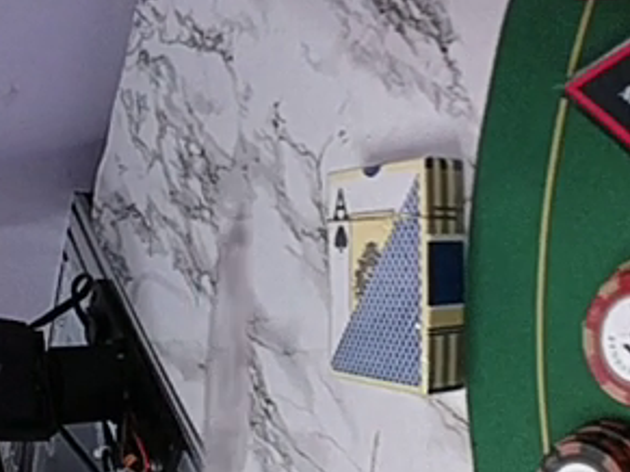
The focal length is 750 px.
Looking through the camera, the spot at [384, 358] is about 29.9 cm away.
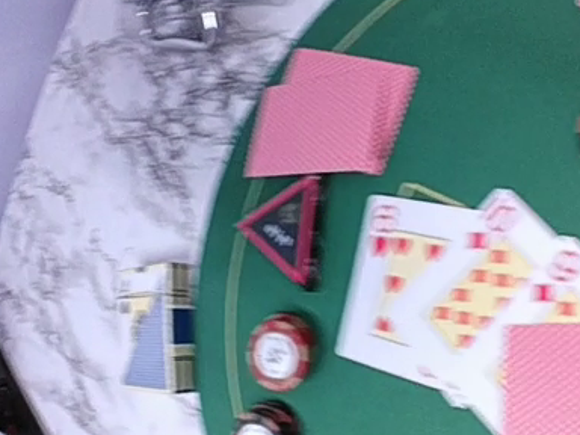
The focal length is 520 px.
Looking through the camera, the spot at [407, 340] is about 25.0 cm away.
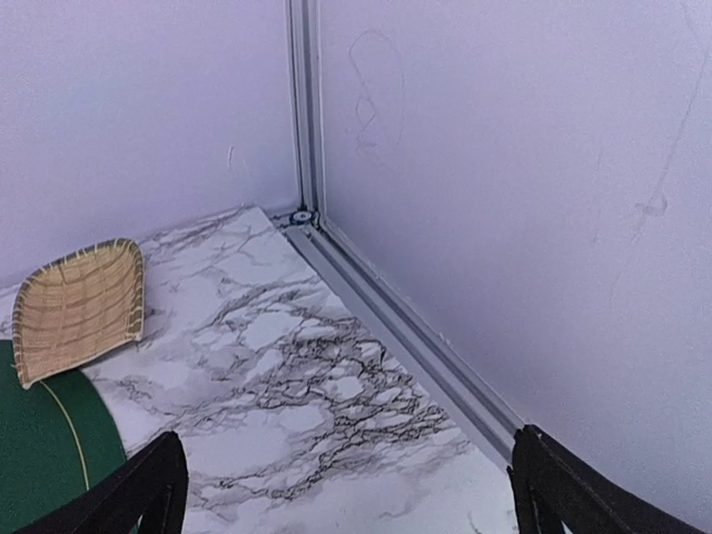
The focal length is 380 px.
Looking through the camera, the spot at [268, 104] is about 48.6 cm away.
